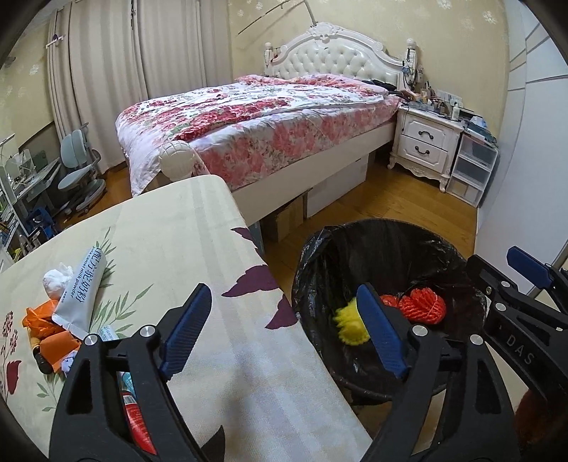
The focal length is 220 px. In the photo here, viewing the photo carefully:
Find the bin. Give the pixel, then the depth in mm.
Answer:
(391, 242), 330 mm

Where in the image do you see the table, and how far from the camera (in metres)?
(170, 242), 0.214 metres

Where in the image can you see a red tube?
(137, 426)

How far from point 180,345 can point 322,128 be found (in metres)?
0.940

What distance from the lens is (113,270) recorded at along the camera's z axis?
181mm

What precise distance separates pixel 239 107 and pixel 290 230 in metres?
0.656

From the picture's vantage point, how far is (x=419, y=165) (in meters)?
1.471

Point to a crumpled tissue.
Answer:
(57, 279)

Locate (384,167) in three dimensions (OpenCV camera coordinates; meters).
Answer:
(0.856, -0.529, 1.696)

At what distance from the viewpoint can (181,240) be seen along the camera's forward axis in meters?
0.215

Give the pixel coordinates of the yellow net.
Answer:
[350, 325]

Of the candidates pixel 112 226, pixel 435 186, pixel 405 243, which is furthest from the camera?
pixel 435 186

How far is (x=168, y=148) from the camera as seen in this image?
44.4 centimetres

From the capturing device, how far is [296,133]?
76.7cm

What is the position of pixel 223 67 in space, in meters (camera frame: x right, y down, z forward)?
(-0.885, -2.347, 2.448)

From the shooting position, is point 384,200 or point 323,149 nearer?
point 323,149

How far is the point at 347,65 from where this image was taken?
1683mm

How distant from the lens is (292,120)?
72.3cm

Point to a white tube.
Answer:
(83,284)

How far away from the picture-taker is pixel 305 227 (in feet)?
3.890

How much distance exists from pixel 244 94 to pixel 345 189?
2.817 feet

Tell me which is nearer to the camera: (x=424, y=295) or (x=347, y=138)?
(x=424, y=295)

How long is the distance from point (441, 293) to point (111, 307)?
0.440 m
